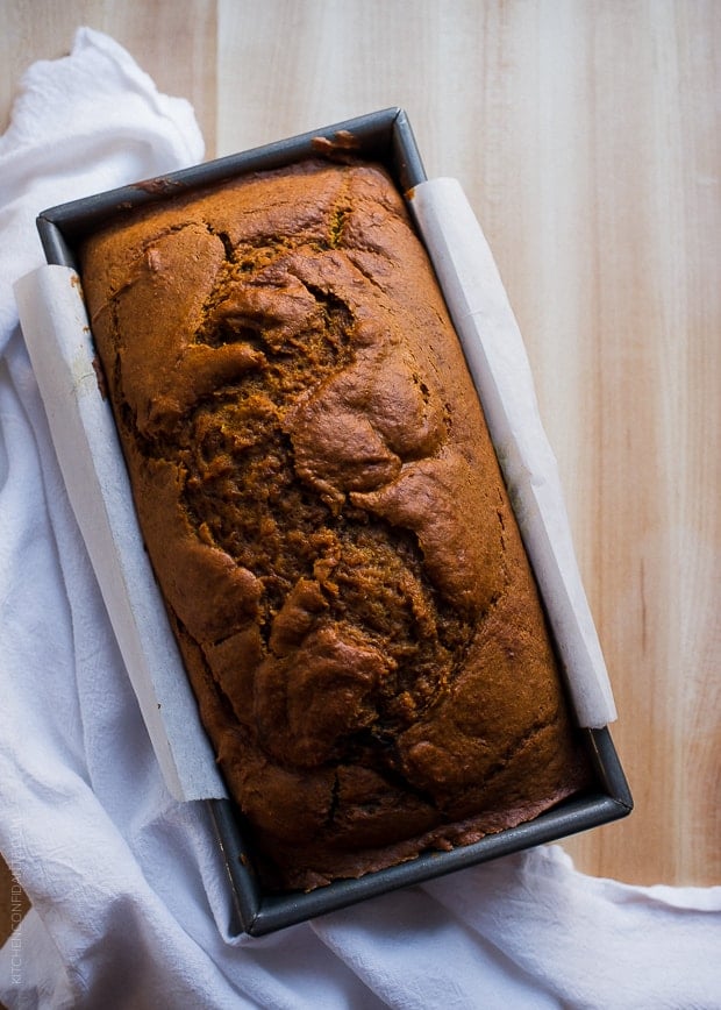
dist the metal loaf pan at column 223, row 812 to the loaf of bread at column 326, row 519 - 9.8 cm
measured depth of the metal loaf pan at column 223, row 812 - 44.8 cm
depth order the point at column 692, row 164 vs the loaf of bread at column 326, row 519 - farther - the point at column 692, row 164
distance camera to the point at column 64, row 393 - 46.8 cm
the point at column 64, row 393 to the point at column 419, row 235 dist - 12.8 cm
